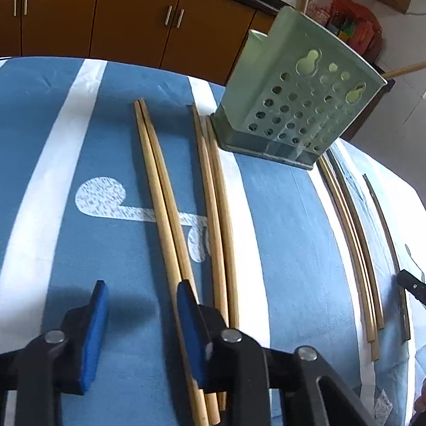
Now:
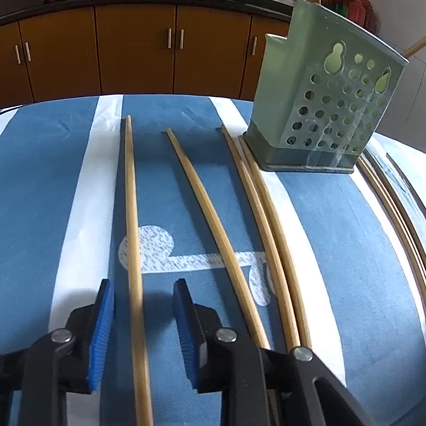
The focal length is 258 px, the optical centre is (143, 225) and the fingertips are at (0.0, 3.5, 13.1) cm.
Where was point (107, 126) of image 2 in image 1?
[87, 87]
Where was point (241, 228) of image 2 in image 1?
[189, 194]
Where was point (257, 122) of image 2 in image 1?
[225, 105]
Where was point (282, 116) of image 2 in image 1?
[247, 104]
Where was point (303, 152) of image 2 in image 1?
[263, 140]
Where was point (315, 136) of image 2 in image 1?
[277, 128]
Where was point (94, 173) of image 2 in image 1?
[66, 126]
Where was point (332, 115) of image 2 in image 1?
[297, 112]
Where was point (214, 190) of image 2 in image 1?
[171, 157]
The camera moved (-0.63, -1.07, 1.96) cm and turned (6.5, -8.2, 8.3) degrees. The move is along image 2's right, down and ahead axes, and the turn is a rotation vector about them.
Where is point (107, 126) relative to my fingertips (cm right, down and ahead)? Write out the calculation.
Same point in image 1: (87, 87)
Lens distortion: too large to triangulate
Depth by eye ≈ 23.1 cm
Right of the camera ≈ -3.4 cm
Down from the camera ≈ -9.4 cm
From the fingertips = (right, down, depth) - fingertips = (-3.4, -9.4, 23.1) - (0.0, 3.5, 13.1) = (-3.4, -12.9, 10.0) cm
Is that point where the fingertips would close? no
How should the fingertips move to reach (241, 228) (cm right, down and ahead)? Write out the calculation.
Same point in image 1: (189, 194)
Lens distortion: too large to triangulate
Depth by eye ≈ 15.5 cm
Right of the camera ≈ 6.2 cm
Down from the camera ≈ 0.2 cm
From the fingertips = (right, down, depth) - fingertips = (6.2, 0.2, 15.5) - (0.0, 3.5, 13.1) = (6.2, -3.3, 2.4) cm
Is that point where the fingertips would close? no
